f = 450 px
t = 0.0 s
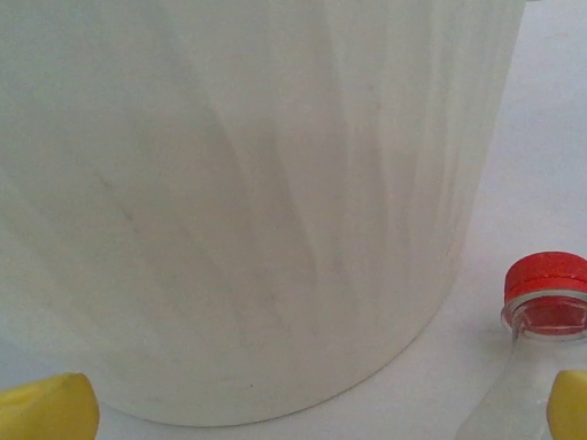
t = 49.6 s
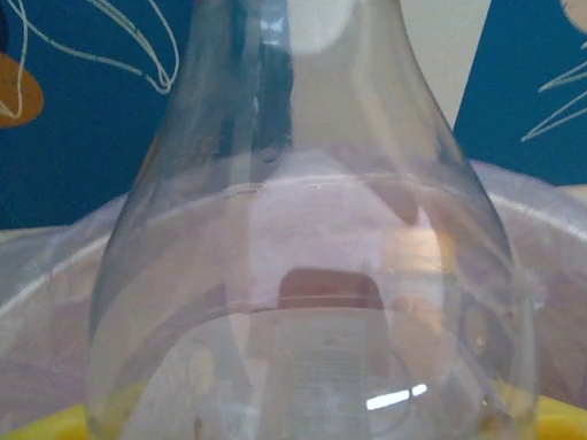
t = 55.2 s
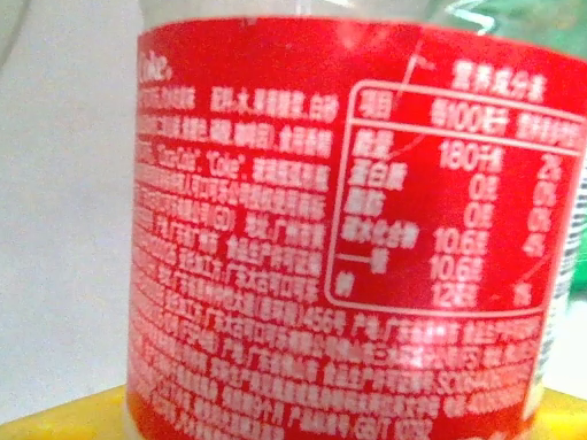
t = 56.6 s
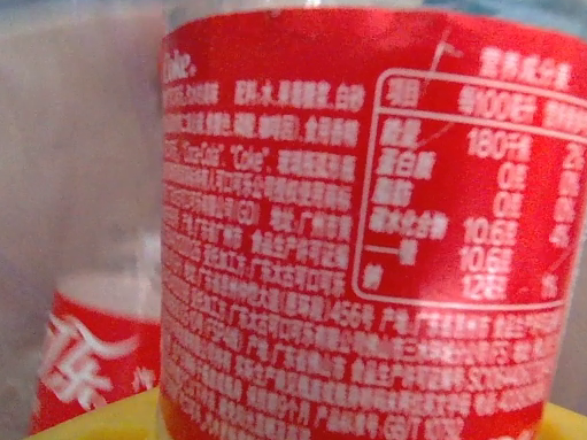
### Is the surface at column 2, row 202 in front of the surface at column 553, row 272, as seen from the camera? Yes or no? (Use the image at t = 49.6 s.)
no

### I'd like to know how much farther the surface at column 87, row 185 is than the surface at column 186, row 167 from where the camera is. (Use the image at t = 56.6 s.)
roughly 122 mm

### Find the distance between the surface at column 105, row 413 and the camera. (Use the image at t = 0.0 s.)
roughly 180 mm

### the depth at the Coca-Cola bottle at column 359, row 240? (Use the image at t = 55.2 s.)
roughly 48 mm

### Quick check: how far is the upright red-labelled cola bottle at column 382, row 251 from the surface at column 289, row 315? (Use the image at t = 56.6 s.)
roughly 12 mm

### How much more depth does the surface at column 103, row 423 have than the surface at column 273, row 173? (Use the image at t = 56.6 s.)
roughly 22 mm

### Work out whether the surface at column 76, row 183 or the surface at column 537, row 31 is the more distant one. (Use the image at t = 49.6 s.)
the surface at column 76, row 183

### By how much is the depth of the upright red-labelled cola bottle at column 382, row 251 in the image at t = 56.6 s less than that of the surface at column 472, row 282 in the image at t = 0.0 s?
147 mm

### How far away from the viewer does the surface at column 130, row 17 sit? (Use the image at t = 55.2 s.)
roughly 179 mm

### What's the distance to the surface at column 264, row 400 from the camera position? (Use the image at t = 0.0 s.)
roughly 149 mm

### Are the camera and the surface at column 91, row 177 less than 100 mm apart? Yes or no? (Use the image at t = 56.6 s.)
no

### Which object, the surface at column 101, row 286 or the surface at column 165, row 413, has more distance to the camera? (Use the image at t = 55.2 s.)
the surface at column 101, row 286

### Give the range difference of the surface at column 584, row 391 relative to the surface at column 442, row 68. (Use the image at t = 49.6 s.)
roughly -130 mm

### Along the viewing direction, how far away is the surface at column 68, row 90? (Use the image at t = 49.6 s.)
roughly 292 mm

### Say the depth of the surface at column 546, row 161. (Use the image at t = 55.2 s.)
roughly 50 mm

